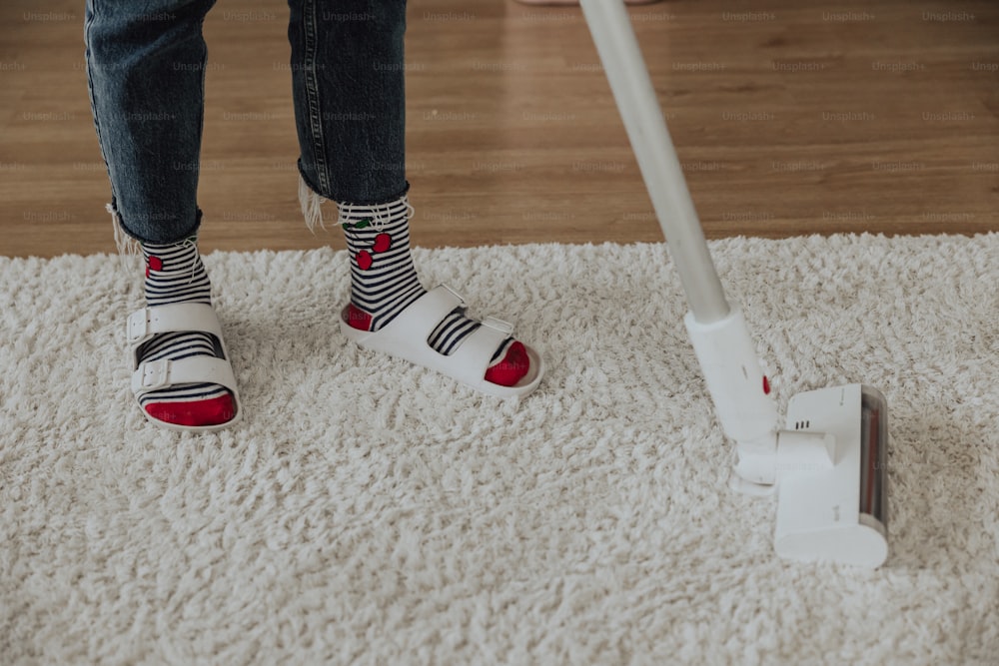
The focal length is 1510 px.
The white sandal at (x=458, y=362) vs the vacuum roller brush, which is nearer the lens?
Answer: vacuum roller brush
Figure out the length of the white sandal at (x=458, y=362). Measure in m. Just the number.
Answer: 0.24
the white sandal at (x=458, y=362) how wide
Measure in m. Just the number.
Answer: 0.09
